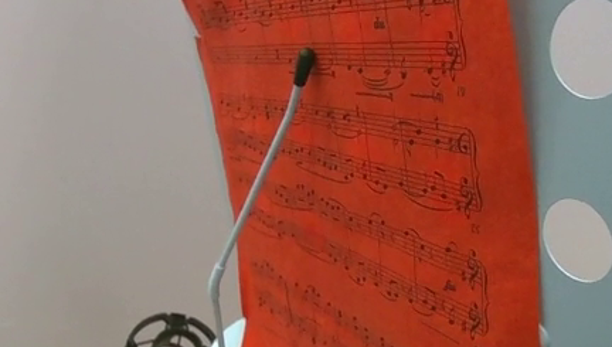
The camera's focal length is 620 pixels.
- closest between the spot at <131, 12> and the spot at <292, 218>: spot at <292, 218>
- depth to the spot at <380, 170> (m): 0.196
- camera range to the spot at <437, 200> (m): 0.174
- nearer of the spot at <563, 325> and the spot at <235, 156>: spot at <563, 325>
